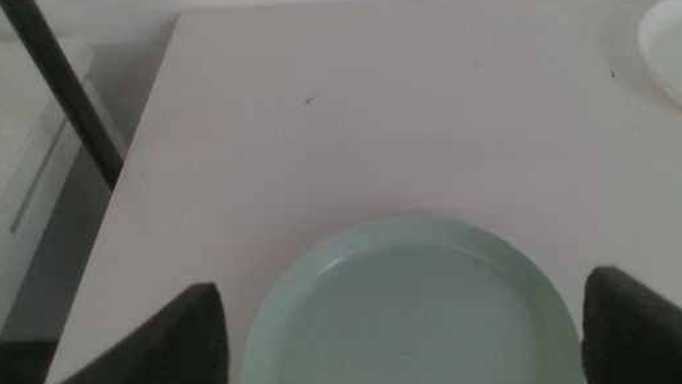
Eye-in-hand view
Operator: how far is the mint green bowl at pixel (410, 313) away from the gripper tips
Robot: 9.8in
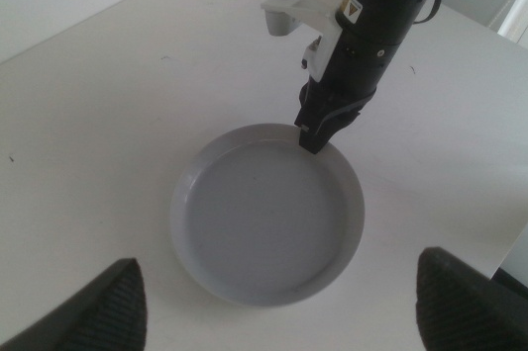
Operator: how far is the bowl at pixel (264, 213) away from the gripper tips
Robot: 13.9in
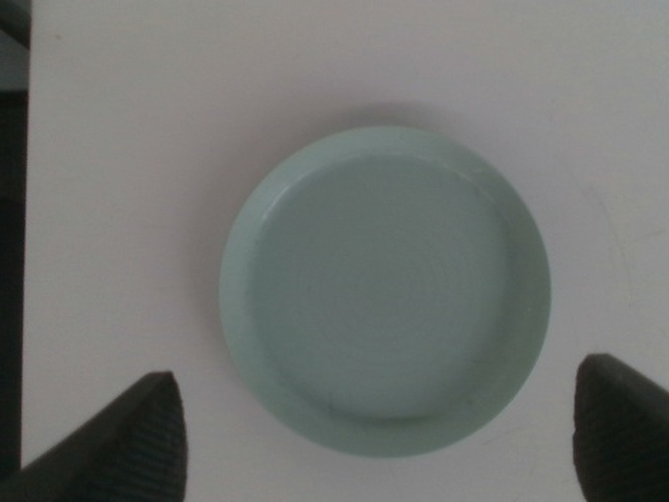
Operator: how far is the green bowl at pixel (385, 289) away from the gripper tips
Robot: 10.1in
